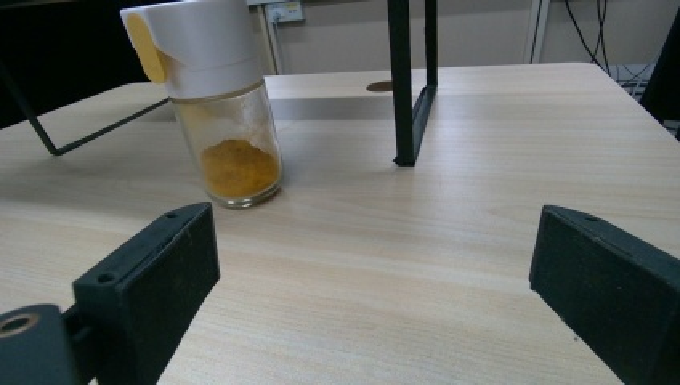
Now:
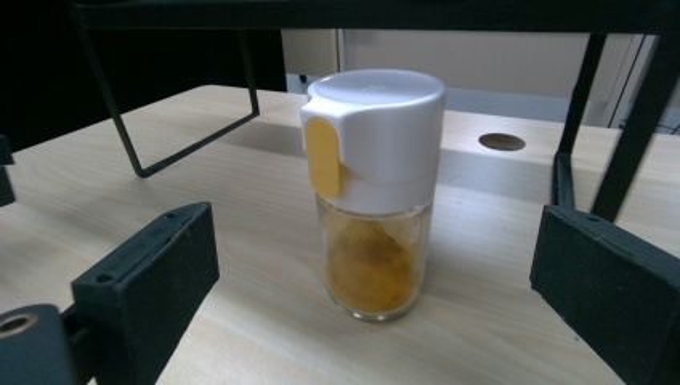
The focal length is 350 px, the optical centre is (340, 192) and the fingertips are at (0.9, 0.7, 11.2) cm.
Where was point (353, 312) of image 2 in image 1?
[225, 200]
